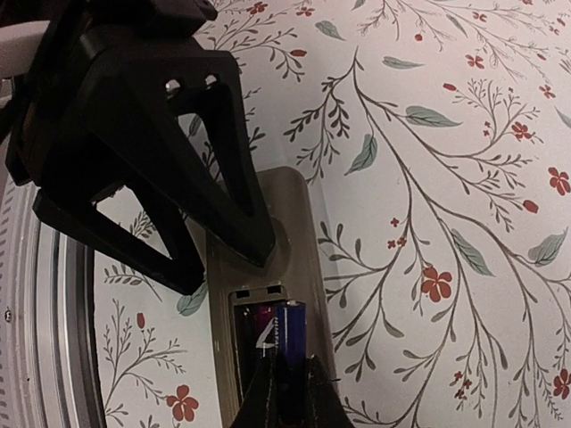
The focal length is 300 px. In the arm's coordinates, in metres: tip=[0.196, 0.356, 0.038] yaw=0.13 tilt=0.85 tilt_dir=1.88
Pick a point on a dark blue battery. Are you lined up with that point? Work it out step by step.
Dark blue battery: at (292, 327)
Where the gripper would land if lowered vertically: (290, 367)
Offset right in the image ≈ 0.003 m
Offset up in the image ≈ 0.014 m
Image right, in the arm's axes = (cos(yaw), sin(yaw)) = (cos(0.13), sin(0.13)) = (0.992, 0.130)
Image up, in the arm's axes = (-sin(yaw), cos(yaw)) = (-0.130, 0.992)
Move = offset right * image right + offset up * image up = 0.003 * (0.992, 0.130) + 0.014 * (-0.130, 0.992) = (0.001, 0.014) m
Target = tip + move = (0.196, 0.356) + (0.001, 0.014) = (0.197, 0.370) m
Distance to move = sqrt(0.001^2 + 0.014^2) = 0.014 m
Lined up (within 0.02 m)? 0.014 < 0.02, so yes
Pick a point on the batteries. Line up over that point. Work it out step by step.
Batteries: at (260, 317)
Where the gripper would land if lowered vertically: (290, 367)
Offset right in the image ≈ -0.014 m
Offset up in the image ≈ 0.018 m
Image right, in the arm's axes = (cos(yaw), sin(yaw)) = (cos(0.13), sin(0.13)) = (0.992, 0.130)
Image up, in the arm's axes = (-sin(yaw), cos(yaw)) = (-0.130, 0.992)
Move = offset right * image right + offset up * image up = -0.014 * (0.992, 0.130) + 0.018 * (-0.130, 0.992) = (-0.016, 0.016) m
Target = tip + move = (0.196, 0.356) + (-0.016, 0.016) = (0.180, 0.372) m
Distance to move = sqrt((-0.016)^2 + 0.016^2) = 0.023 m
Lined up before moving (within 0.02 m)? 0.023 >= 0.02, so no
